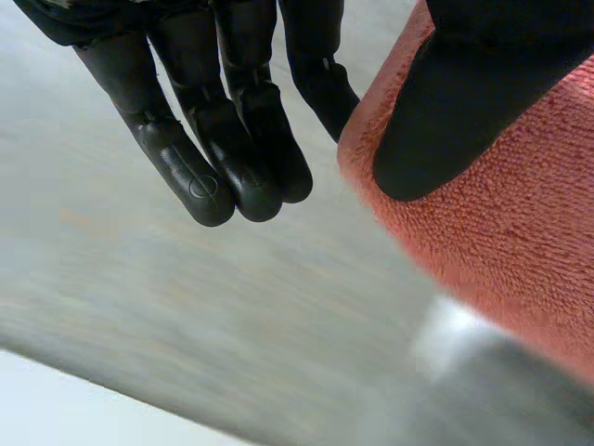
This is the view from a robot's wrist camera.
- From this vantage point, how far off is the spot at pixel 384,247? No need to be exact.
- Approx. 0.59 m
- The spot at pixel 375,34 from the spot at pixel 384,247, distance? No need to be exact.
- Approx. 0.33 m
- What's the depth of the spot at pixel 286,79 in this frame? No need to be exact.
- Approx. 0.55 m
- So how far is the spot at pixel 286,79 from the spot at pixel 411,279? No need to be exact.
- Approx. 0.38 m
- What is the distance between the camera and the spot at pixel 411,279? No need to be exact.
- Approx. 0.60 m
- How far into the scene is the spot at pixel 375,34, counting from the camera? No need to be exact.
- Approx. 0.56 m
